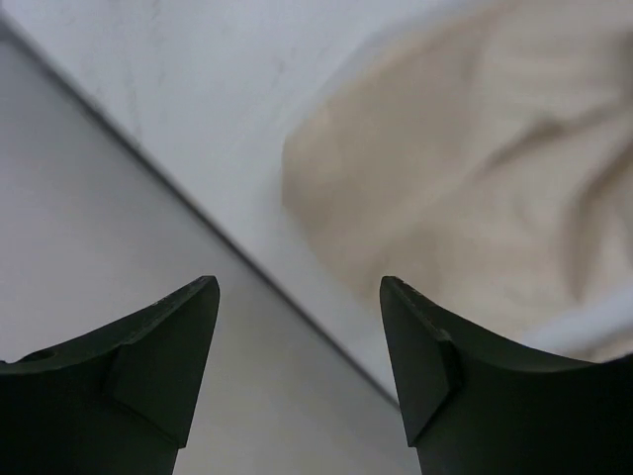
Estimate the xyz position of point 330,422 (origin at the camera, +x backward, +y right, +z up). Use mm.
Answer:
(-348, 20, -162)

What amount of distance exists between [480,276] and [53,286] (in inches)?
10.95

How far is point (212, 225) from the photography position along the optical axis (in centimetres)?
28.7

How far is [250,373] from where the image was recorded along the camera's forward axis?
1.048ft

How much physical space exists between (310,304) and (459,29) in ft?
0.654

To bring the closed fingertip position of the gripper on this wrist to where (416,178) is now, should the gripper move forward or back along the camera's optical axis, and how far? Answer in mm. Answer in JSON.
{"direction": "forward", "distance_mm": 61}

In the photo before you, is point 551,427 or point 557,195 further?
point 557,195

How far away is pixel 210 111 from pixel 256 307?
0.160 metres

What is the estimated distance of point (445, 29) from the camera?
17.0cm

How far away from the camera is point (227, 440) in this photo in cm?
28.2

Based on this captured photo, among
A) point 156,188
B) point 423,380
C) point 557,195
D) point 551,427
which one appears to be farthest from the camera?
point 156,188

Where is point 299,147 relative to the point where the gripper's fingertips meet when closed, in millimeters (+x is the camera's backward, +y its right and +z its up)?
(-77, -1, 72)

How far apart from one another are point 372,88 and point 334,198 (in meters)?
0.068

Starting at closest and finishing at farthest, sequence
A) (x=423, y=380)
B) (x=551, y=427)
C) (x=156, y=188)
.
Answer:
1. (x=551, y=427)
2. (x=423, y=380)
3. (x=156, y=188)

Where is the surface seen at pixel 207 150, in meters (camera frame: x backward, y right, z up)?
(-0.251, -0.066, 0.060)

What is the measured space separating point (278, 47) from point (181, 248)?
180mm

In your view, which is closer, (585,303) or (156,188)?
(585,303)

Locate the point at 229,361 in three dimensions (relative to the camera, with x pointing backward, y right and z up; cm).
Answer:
(-31.3, -6.4, -9.7)

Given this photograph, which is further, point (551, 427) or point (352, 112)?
point (352, 112)

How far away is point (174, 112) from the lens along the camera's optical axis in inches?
9.60

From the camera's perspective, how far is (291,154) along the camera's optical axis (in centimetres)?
23.1

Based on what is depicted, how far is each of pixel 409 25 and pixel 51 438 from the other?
0.631 ft

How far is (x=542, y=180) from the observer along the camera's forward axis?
188mm

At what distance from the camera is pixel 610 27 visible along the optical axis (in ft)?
0.490

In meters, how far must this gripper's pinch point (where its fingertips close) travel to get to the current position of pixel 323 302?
0.141

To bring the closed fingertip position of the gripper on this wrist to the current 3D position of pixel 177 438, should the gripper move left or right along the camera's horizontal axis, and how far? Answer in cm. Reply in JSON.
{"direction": "left", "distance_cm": 3.2}

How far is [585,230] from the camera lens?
0.193m
